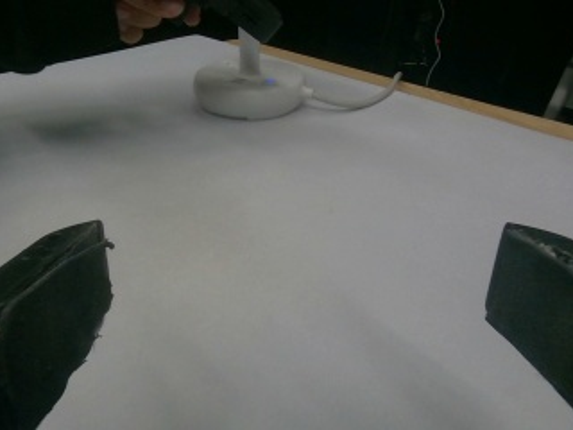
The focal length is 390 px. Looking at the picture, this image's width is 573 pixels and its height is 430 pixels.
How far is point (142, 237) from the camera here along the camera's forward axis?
237mm

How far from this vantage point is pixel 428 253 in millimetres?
240

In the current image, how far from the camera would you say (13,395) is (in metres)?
0.053

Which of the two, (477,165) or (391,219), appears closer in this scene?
(391,219)

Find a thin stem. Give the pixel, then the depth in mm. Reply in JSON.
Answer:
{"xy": [249, 54], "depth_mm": 388}

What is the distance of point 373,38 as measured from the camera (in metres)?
2.042

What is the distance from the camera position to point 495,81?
176.1cm

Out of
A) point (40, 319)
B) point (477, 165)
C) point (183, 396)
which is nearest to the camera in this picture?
point (40, 319)

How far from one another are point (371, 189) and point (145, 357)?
194 millimetres

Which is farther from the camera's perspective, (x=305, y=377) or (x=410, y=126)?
(x=410, y=126)

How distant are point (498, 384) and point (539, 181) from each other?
0.657 ft

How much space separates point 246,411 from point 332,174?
7.66 inches

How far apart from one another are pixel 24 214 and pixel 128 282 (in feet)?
0.348

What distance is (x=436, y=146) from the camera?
355mm

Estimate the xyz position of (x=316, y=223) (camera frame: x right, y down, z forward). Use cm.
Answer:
(1.9, 0.5, 25.7)

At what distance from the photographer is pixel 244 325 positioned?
7.46 inches

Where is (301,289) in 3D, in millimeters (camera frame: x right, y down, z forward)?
(8, 40, 211)

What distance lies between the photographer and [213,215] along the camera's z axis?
10.18 inches
